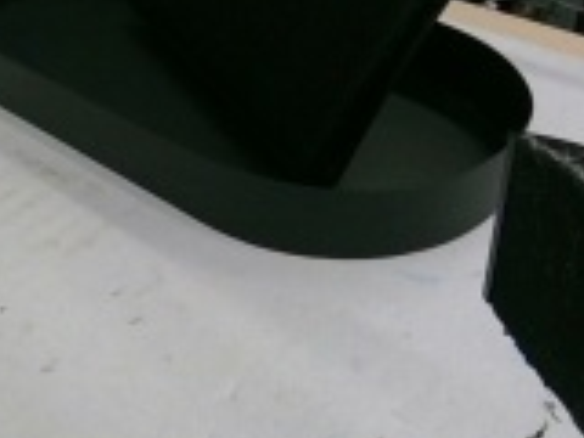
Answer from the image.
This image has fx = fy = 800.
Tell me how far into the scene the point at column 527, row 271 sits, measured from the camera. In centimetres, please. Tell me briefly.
Depth: 10.9 cm.
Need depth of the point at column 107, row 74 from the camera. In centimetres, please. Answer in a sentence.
I'd say 38.1 cm.
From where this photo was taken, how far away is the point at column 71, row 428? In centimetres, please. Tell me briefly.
21.5 cm.
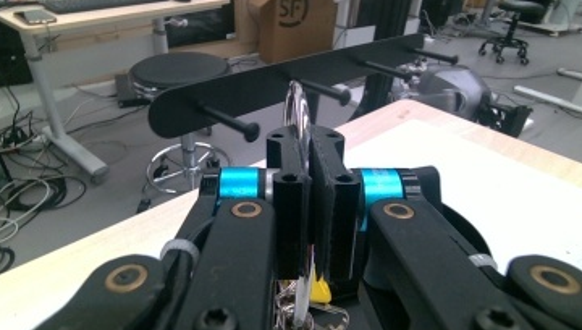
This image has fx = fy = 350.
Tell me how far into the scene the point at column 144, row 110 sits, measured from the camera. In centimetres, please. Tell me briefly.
Depth: 190.7 cm.
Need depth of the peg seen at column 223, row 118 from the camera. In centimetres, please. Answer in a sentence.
I'd say 16.0 cm.
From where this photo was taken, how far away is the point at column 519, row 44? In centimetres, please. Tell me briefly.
303.6 cm.
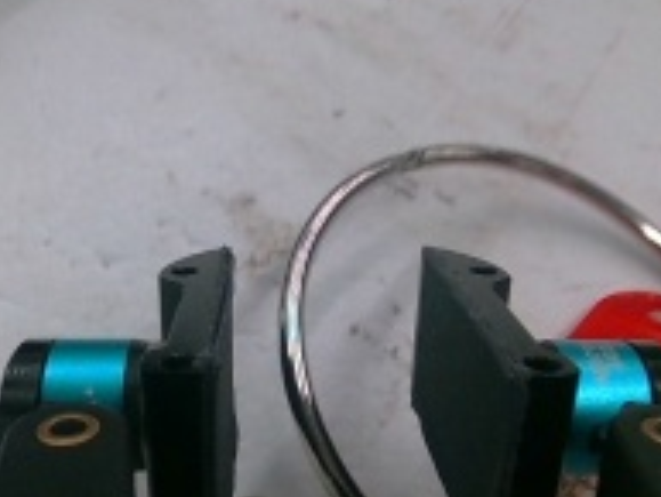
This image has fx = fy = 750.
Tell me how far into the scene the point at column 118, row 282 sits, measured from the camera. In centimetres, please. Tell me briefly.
Depth: 13.0 cm.
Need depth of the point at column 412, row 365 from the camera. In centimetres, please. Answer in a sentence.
I'd say 11.9 cm.
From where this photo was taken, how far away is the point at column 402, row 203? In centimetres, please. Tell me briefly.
15.0 cm.
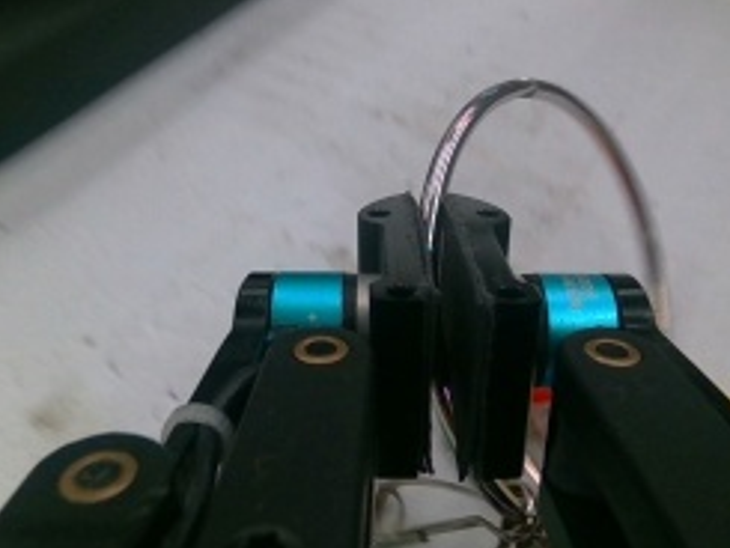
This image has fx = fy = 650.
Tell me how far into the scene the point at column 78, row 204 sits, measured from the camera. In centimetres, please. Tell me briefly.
Depth: 17.7 cm.
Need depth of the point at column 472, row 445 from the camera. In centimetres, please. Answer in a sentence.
I'd say 8.9 cm.
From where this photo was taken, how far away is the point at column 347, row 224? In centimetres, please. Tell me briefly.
17.7 cm.
